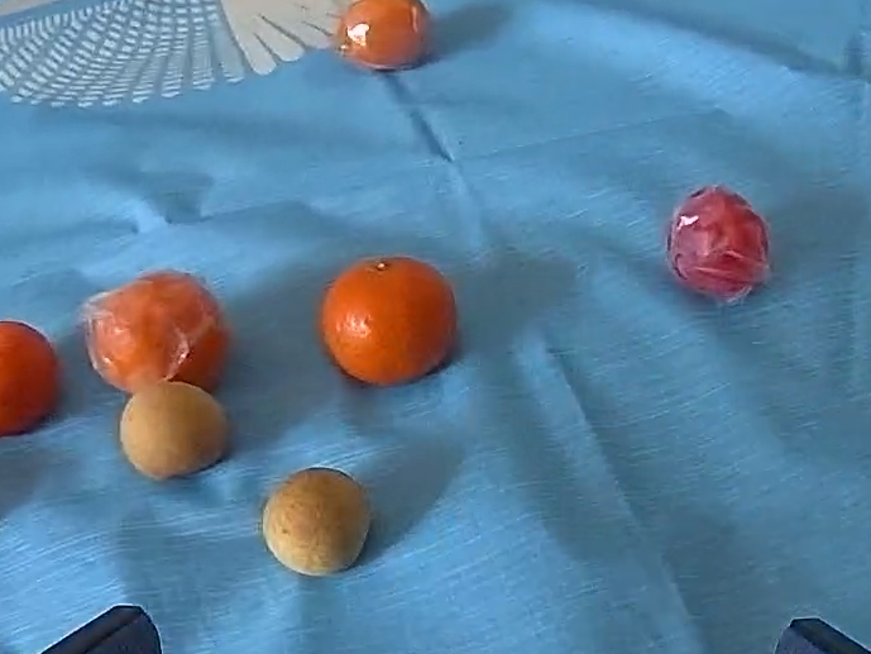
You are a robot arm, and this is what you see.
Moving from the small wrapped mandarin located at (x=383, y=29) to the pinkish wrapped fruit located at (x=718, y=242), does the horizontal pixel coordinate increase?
yes
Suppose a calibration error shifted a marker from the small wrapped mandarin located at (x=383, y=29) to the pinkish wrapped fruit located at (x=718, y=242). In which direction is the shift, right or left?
right
